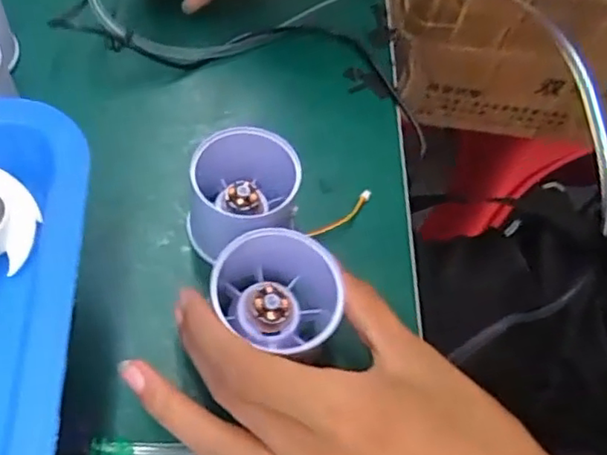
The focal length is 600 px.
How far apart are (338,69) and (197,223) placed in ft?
0.479

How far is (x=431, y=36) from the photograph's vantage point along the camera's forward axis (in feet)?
2.050

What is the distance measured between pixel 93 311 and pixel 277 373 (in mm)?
110

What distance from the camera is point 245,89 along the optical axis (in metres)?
0.379

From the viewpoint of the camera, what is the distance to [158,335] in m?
0.282

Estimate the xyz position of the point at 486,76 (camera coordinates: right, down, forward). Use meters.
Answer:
(0.179, -0.155, 0.668)

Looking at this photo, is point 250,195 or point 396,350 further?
point 250,195

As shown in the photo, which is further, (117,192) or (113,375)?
(117,192)

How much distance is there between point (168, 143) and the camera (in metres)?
0.344

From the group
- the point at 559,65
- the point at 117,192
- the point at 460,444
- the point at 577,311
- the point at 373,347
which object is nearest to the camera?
the point at 460,444

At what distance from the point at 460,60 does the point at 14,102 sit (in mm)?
517

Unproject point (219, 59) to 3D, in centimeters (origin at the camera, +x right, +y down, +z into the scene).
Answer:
(-5.5, -10.8, 37.9)

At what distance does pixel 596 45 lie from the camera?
2.077 ft

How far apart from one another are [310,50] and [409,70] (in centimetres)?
29.3

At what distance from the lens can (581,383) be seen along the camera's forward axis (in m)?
0.417

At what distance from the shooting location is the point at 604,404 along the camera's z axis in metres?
0.410

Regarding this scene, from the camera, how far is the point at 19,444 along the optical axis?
0.579 feet

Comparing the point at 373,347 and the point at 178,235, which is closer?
the point at 373,347

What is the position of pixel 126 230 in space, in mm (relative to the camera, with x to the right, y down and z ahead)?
(-96, 2, 310)

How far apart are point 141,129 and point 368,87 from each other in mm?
142

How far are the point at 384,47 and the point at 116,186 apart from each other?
20.0 centimetres

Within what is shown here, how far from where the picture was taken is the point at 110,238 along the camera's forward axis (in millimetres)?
305

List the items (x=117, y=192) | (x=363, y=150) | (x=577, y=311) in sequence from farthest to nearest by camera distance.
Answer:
(x=577, y=311)
(x=363, y=150)
(x=117, y=192)
